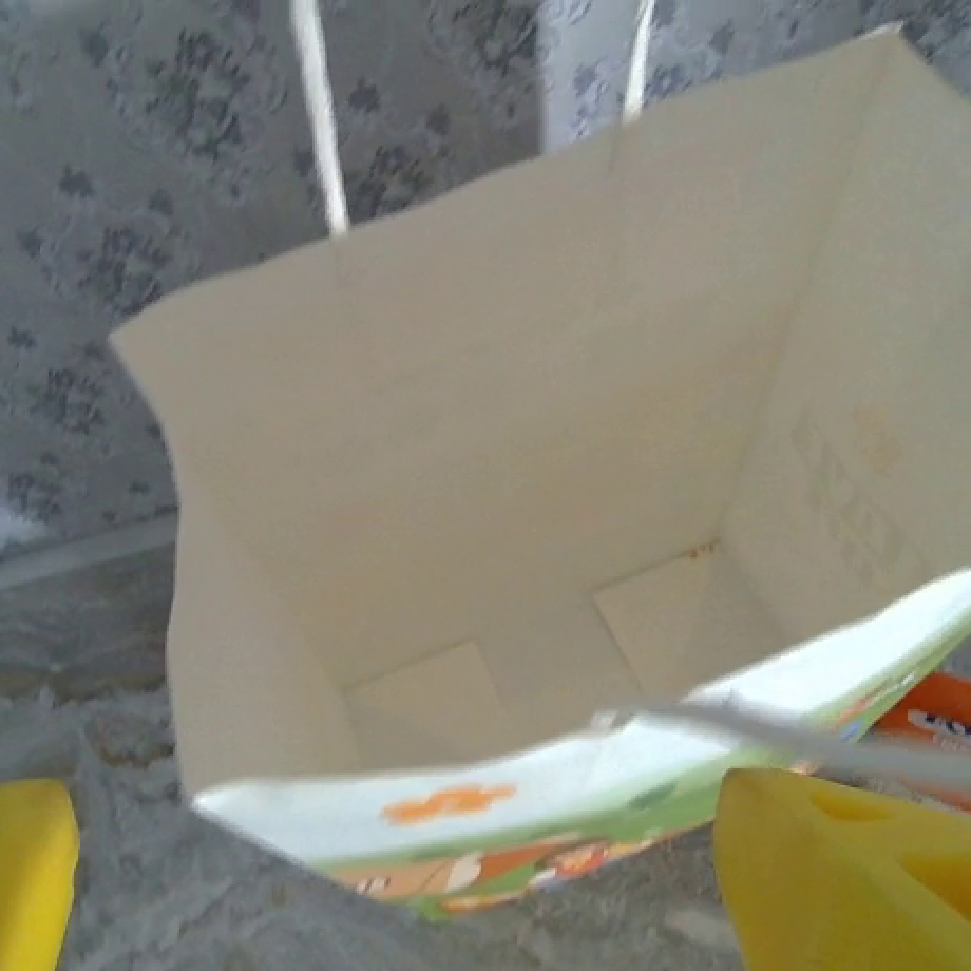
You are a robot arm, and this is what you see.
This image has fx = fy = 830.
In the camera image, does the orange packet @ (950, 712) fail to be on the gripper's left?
yes
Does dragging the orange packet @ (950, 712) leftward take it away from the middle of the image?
no
